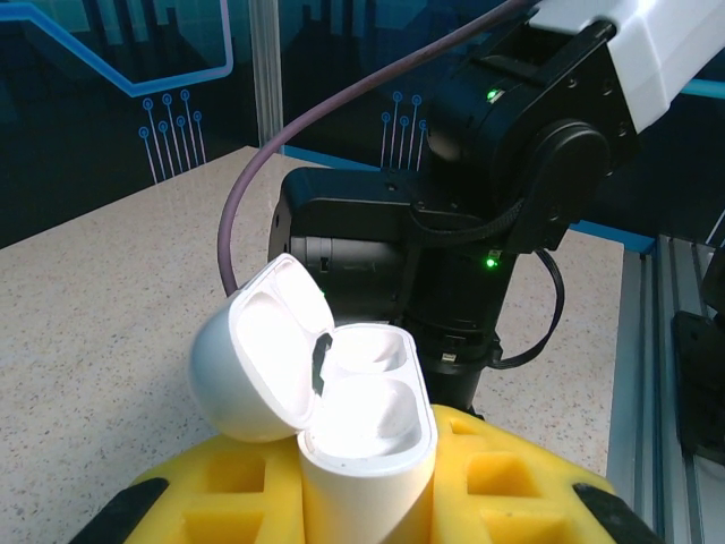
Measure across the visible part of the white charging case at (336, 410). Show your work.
Actual size ≈ 4.2 cm
Opposite edges: (238, 291), (425, 518)
Size in the image = √((425 − 238)² + (518 − 291)²) = 294 px
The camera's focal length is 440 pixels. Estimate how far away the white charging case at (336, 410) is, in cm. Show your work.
Depth = focal length × actual size / size in the image = 440 × 4.2 / 294 = 6.3 cm
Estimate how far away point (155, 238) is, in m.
0.589
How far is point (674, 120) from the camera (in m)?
0.589
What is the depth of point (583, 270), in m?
0.571
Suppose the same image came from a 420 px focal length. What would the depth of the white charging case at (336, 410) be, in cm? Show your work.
Depth = focal length × actual size / size in the image = 420 × 4.2 / 294 = 6.0 cm
